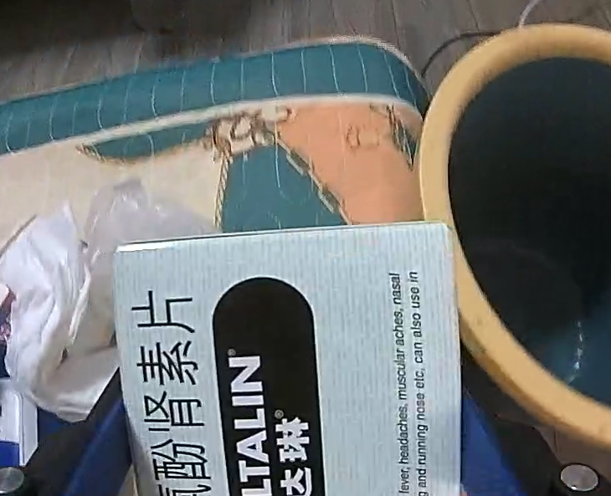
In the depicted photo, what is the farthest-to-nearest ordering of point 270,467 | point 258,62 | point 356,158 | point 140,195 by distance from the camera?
1. point 258,62
2. point 356,158
3. point 140,195
4. point 270,467

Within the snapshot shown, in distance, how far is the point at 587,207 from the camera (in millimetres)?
407

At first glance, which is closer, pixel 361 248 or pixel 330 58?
pixel 361 248

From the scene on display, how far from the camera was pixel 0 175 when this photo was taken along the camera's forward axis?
309 millimetres

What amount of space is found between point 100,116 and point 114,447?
273 mm

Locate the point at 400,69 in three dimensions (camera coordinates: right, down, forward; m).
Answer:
(0.065, -0.122, 0.331)

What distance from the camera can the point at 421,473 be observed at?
0.323 ft

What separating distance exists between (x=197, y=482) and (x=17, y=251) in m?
0.17

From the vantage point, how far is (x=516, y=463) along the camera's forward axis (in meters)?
0.08

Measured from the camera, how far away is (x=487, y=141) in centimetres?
33.1

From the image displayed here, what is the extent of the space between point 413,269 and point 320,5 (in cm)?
68.9

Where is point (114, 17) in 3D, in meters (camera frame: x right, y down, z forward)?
(-0.301, -0.368, 0.719)

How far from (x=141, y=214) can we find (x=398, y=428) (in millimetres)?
167

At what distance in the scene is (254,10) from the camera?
2.284 ft

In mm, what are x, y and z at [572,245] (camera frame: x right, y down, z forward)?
(260, -3, 454)

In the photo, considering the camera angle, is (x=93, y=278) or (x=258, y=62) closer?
(x=93, y=278)

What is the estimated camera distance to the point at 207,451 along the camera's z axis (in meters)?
0.10

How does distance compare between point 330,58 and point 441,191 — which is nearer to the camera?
point 441,191

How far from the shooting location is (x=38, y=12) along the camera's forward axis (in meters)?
0.75

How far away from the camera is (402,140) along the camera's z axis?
293 millimetres

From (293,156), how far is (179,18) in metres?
0.53

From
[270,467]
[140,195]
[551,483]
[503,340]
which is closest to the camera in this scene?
[551,483]

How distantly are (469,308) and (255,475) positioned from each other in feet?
0.47
